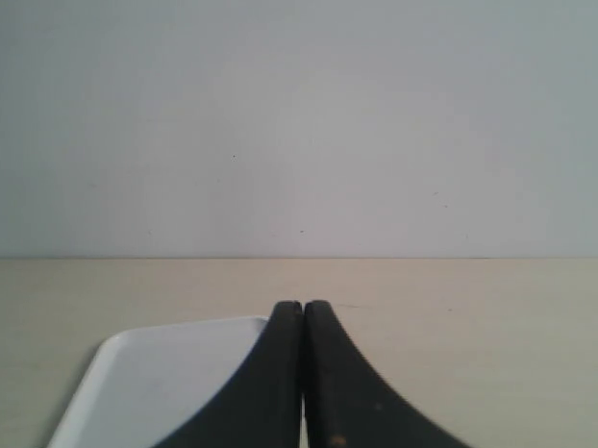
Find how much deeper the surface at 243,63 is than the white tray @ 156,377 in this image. around 13.8 cm
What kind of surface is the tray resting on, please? A plain, light tan surface.
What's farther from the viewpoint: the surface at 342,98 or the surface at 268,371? the surface at 342,98
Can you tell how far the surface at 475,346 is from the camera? around 51.6 cm
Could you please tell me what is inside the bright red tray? The tray is white, not red.
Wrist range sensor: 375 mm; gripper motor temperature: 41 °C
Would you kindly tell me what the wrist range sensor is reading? The wrist range sensor is reading 375 mm.
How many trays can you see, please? There is one tray in view.
